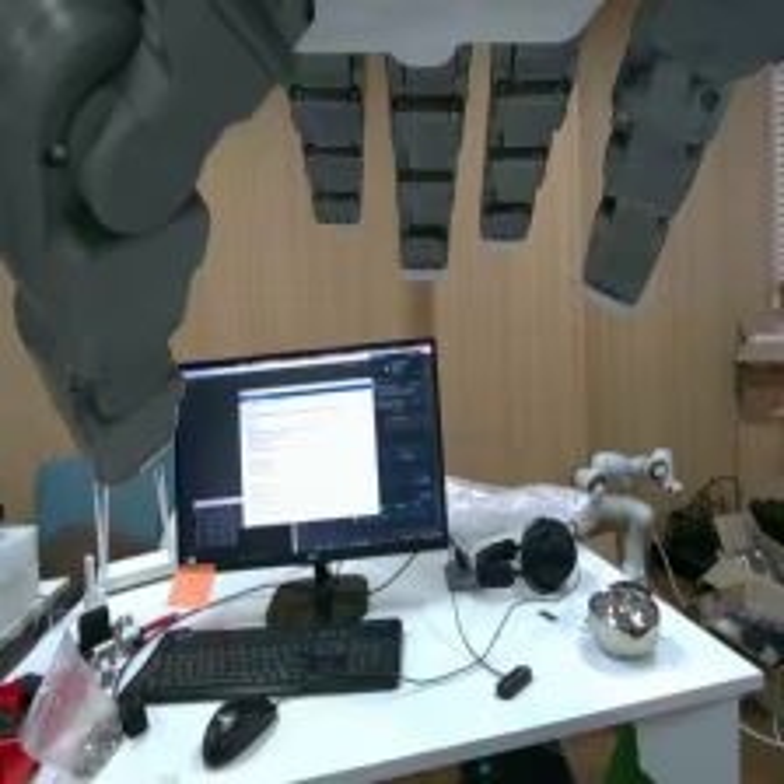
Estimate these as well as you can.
the monitor span (inches):
21.3
